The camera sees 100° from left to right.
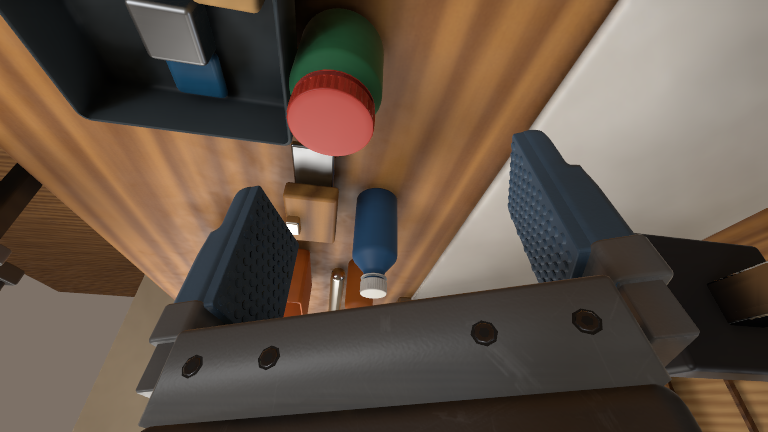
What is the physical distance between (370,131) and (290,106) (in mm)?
52

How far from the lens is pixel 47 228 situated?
2137 mm

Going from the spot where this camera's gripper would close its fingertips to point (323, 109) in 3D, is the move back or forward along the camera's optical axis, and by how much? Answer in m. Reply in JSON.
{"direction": "forward", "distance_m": 0.069}

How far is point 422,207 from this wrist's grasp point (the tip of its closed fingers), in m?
0.316

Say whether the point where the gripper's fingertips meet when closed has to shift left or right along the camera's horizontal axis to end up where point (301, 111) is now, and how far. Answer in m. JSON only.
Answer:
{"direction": "left", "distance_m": 0.054}

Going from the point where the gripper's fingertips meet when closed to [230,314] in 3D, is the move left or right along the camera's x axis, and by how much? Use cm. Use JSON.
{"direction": "left", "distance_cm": 4.8}

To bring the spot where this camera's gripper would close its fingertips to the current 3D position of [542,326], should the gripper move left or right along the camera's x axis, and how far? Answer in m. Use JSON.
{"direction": "right", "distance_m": 0.026}

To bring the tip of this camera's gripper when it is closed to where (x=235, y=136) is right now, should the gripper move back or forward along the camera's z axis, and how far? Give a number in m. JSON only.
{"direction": "forward", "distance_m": 0.130}

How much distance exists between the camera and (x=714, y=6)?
21.9 cm

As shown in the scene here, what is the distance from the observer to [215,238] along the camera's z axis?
0.107 metres

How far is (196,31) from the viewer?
212 mm

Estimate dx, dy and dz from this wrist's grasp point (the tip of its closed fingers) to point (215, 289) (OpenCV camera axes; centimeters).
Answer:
(-5.1, 2.9, -3.9)

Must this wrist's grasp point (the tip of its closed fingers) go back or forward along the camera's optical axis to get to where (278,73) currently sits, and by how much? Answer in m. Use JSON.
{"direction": "forward", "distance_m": 0.132}

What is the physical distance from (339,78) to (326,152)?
0.054 metres

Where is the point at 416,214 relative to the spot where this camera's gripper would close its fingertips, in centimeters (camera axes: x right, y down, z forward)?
(4.4, 0.6, 32.7)

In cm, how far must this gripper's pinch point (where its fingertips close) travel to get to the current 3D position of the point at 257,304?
6.3

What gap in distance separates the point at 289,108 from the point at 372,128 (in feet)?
0.175

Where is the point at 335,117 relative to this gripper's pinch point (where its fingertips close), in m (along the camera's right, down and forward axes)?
(-0.033, -0.055, 0.074)

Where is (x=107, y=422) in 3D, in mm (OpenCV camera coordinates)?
(-1503, 1122, 1747)

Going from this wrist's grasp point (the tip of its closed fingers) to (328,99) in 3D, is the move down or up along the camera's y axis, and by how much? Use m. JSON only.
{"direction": "up", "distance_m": 0.062}
